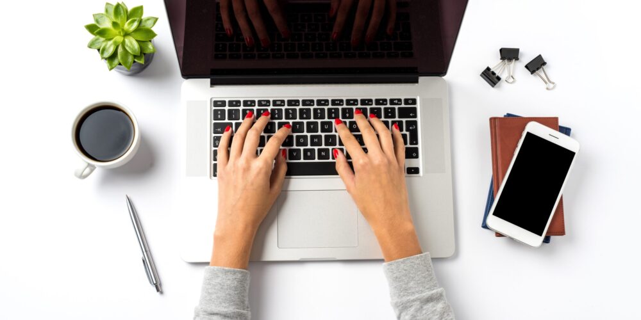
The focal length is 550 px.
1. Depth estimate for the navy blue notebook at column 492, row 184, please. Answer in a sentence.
The distance between the lens and the navy blue notebook at column 492, row 184 is 28.7 inches.
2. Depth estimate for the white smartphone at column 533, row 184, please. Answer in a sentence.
The distance between the lens and the white smartphone at column 533, row 184 is 28.0 inches.
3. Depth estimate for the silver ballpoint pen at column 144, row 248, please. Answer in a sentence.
The distance between the lens and the silver ballpoint pen at column 144, row 248 is 27.7 inches.
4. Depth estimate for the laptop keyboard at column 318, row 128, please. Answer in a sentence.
The distance between the lens and the laptop keyboard at column 318, row 128 is 28.4 inches.
